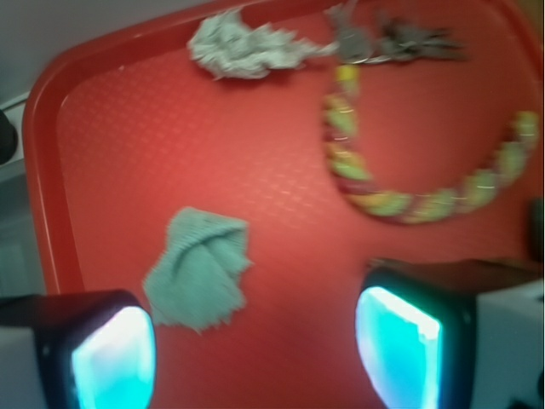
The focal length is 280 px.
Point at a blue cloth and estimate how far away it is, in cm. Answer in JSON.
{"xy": [200, 269], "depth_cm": 15.3}
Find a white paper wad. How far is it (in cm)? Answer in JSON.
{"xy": [243, 48], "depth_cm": 16.2}
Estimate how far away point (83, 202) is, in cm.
18.4
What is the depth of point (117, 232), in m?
0.18
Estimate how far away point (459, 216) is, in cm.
17.3
